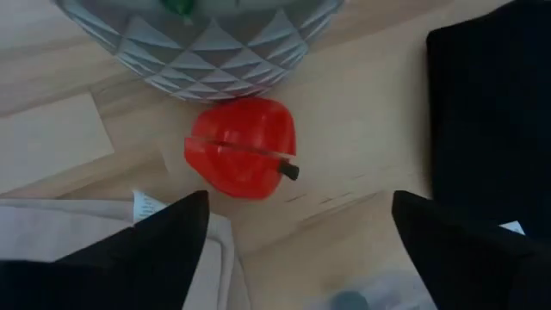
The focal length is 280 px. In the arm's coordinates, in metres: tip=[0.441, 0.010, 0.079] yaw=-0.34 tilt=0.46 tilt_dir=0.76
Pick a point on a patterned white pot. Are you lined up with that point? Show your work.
Patterned white pot: pixel (211, 58)
Going straight down, the gripper lands at: (275, 196)
Error right in the picture ≈ -0.036 m
Error up in the picture ≈ 0.050 m
Picture right, in the arm's axes = (cos(yaw), sin(yaw)) = (cos(-0.34), sin(-0.34)) = (0.943, -0.333)
Picture up, in the arm's axes = (-sin(yaw), cos(yaw)) = (0.333, 0.943)
Move = error right × picture right + error up × picture up = -0.036 × (0.943, -0.333) + 0.050 × (0.333, 0.943) = (-0.017, 0.059) m
Goal = tip + move = (0.441, 0.010) + (-0.017, 0.059) = (0.424, 0.069) m
Length of the move = √((-0.017)² + 0.059²) = 0.061 m
Lined up (within 0.02 m)? 0.061 ≥ 0.02, so no
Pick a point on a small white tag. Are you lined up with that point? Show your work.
Small white tag: pixel (148, 206)
Going straight down, the gripper lands at: (275, 196)
Error right in the picture ≈ -0.074 m
Error up in the picture ≈ -0.007 m
Picture right, in the arm's axes = (cos(yaw), sin(yaw)) = (cos(-0.34), sin(-0.34)) = (0.943, -0.333)
Picture up, in the arm's axes = (-sin(yaw), cos(yaw)) = (0.333, 0.943)
Move = error right × picture right + error up × picture up = -0.074 × (0.943, -0.333) + (-0.007) × (0.333, 0.943) = (-0.072, 0.018) m
Goal = tip + move = (0.441, 0.010) + (-0.072, 0.018) = (0.369, 0.028) m
Length of the move = √((-0.072)² + 0.018²) = 0.074 m
Lined up (within 0.02 m)? 0.074 ≥ 0.02, so no
